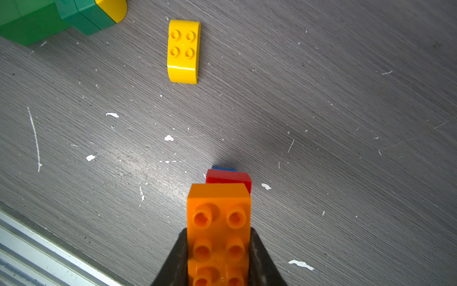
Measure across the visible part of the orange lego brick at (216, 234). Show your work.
Physical span ≈ 3.0 cm
Edges: (187, 234), (250, 234)
Apparent span = 250 - 187 = 63 px
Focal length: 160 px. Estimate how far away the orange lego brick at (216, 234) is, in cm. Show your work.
Depth = focal length · physical span / apparent span = 160 · 3.0 / 63 = 7.6 cm
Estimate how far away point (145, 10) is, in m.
0.187
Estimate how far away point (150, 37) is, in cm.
19.0
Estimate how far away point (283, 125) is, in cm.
19.5
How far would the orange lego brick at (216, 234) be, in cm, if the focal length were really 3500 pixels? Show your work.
Depth = focal length · physical span / apparent span = 3500 · 3.0 / 63 = 166.7 cm
